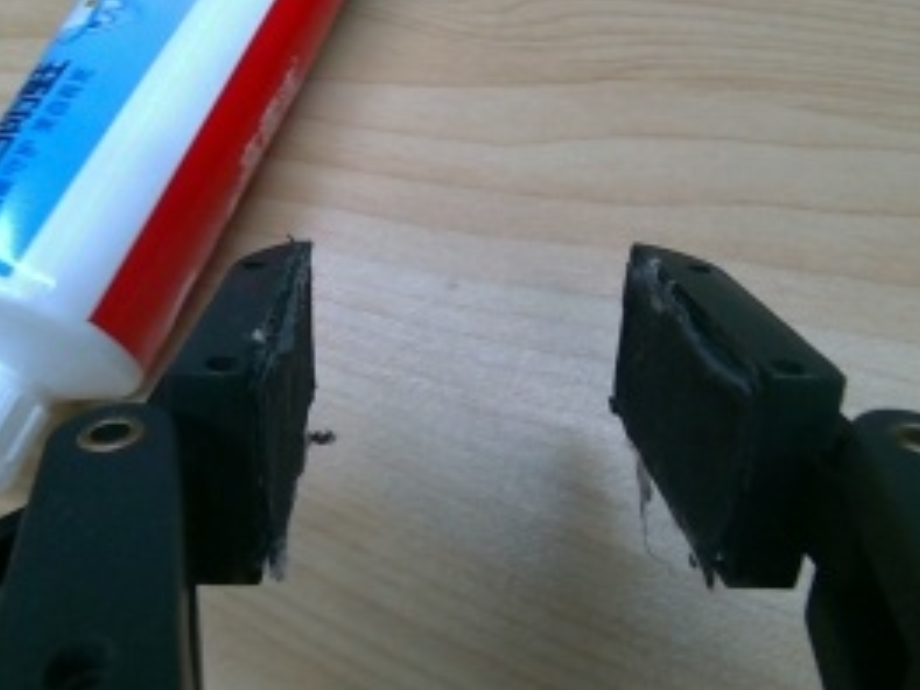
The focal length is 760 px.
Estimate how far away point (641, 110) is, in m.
0.16
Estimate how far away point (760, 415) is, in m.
0.07
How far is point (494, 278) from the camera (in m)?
0.14
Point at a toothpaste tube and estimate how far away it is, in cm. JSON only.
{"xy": [57, 257], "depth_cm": 10.5}
